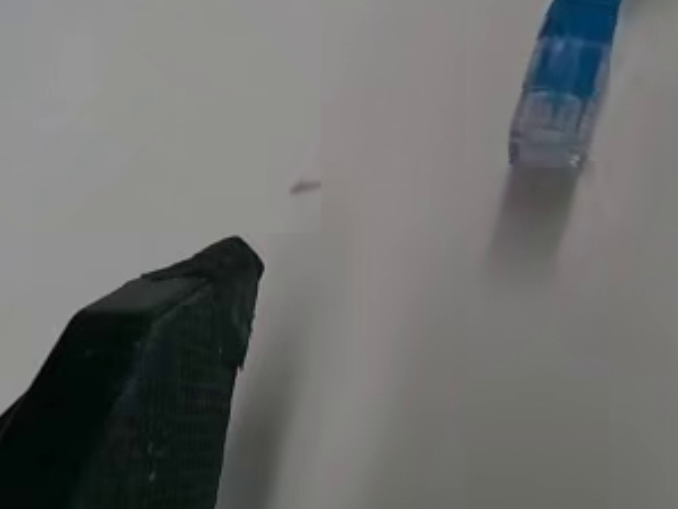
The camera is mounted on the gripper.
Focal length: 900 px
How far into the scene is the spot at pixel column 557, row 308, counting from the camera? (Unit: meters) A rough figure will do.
0.14 m
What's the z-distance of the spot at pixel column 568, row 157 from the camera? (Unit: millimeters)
132 mm
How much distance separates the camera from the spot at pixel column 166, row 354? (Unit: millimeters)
80 mm
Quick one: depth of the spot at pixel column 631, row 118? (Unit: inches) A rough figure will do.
6 in
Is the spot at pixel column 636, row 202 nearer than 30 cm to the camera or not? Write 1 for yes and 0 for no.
1
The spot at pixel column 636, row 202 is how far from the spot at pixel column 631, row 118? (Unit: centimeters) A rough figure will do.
2 cm
